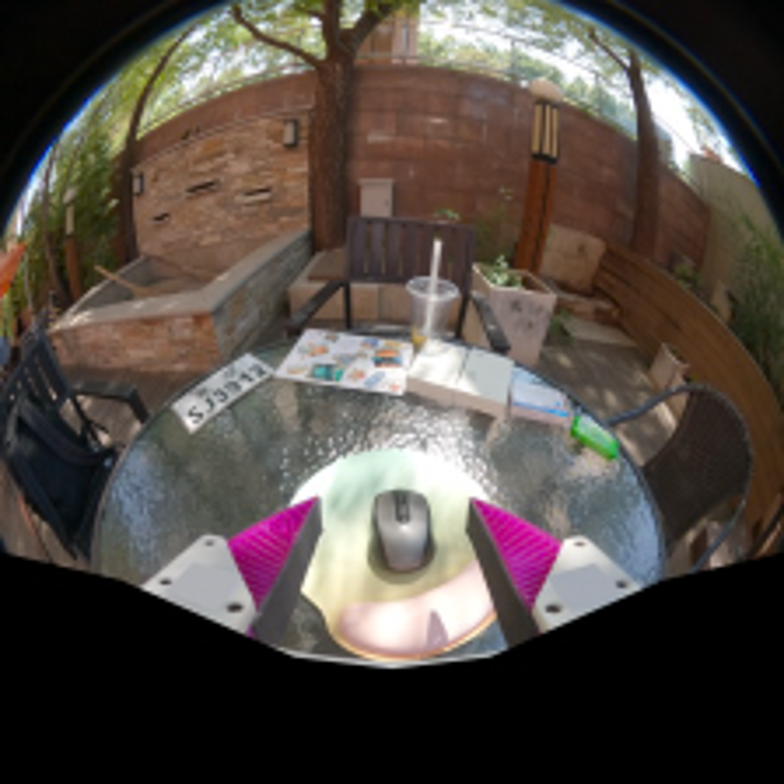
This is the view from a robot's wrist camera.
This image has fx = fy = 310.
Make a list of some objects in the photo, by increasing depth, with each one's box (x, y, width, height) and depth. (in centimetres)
1. round mouse pad: [290, 452, 204, 206], 21.3 cm
2. gray computer mouse: [371, 490, 59, 80], 26.7 cm
3. green plastic object: [570, 416, 50, 42], 38.6 cm
4. white license plate: [172, 354, 101, 80], 41.7 cm
5. blue and white box: [508, 368, 66, 59], 44.0 cm
6. open book: [410, 340, 104, 76], 45.5 cm
7. clear plastic cup: [406, 276, 52, 74], 49.2 cm
8. colorful magazine: [276, 329, 137, 67], 51.5 cm
9. black chair: [287, 217, 224, 137], 107.6 cm
10. stone planter: [466, 266, 90, 102], 159.2 cm

